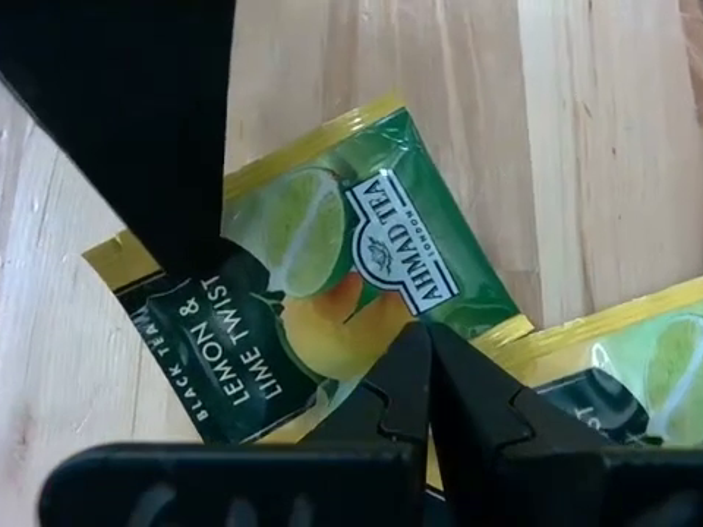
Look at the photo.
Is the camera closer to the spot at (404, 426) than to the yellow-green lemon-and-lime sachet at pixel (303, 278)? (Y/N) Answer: Y
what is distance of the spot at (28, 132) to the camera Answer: Approximately 15.6 cm.
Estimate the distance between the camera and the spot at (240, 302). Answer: 13.1 cm from the camera.
